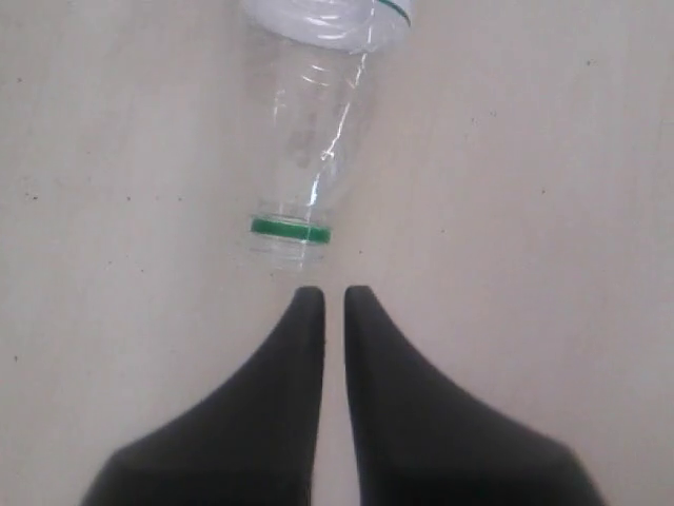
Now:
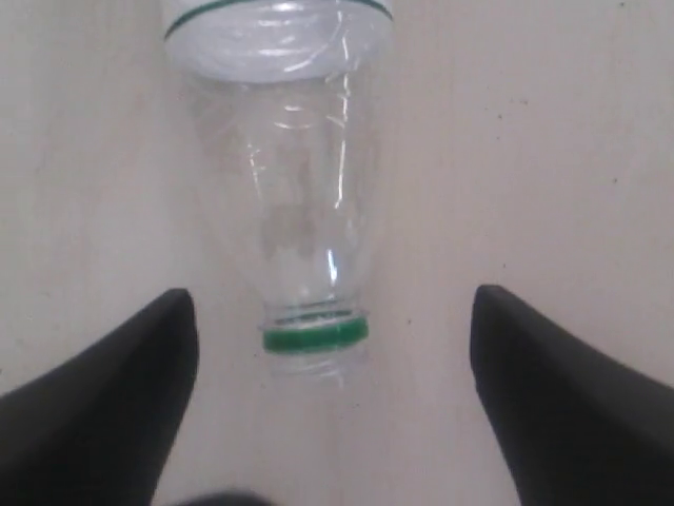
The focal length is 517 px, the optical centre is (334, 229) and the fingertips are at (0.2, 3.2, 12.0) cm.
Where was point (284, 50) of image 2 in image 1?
[325, 22]
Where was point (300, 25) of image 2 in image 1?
[342, 10]
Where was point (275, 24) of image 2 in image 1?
[323, 2]
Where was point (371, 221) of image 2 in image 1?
[351, 167]
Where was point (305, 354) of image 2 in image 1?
[280, 240]
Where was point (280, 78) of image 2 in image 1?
[316, 42]
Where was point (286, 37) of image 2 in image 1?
[329, 14]
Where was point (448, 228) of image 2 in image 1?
[408, 192]
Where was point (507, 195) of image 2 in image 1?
[459, 183]
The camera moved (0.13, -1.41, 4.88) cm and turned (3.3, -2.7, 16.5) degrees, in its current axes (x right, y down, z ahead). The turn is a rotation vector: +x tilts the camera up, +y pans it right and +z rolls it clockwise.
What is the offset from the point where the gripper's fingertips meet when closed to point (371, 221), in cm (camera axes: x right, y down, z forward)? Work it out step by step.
In image 1: (351, 167)
Lens distortion: small
Without the rotation = (351, 167) rotated by (-3.3, 2.7, -16.5) degrees = (361, 191)
Shift in y = 191 - 221 = -30 px
Pixels from centre = 191 - 229 = -38 px
Depth = (focal length * move down - pixels from centre * move ahead) / shift = (517 * (-1.41) - (-38) * 4.88) / (-30) = (-728.97 - (-185.44)) / (-30) = -543.53 / (-30) = 18.1 cm
Right of the camera = (x - centre x) * depth / focal length = (371 - 334) * 18.1 / 517 = 1.3 cm
Down from the camera = (y - centre y) * depth / focal length = (221 - 229) * 18.1 / 517 = -0.3 cm
From the fingertips = (right, down, depth) - fingertips = (1.3, -0.3, 18.1) - (0.2, 3.2, 12.0) = (1.1, -3.5, 6.1) cm
Between the fingers? no
